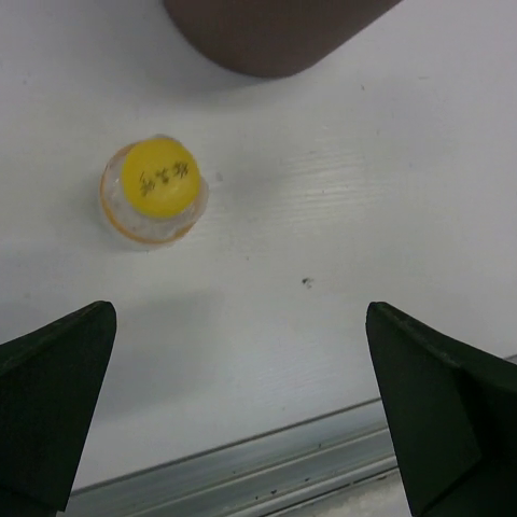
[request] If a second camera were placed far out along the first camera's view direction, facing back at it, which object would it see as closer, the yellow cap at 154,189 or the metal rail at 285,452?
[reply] The metal rail.
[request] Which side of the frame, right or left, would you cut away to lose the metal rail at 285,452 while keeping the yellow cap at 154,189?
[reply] Right.
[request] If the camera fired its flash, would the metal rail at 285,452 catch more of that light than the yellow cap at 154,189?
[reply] No.
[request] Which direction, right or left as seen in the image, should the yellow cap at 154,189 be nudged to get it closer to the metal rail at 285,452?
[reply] Right.
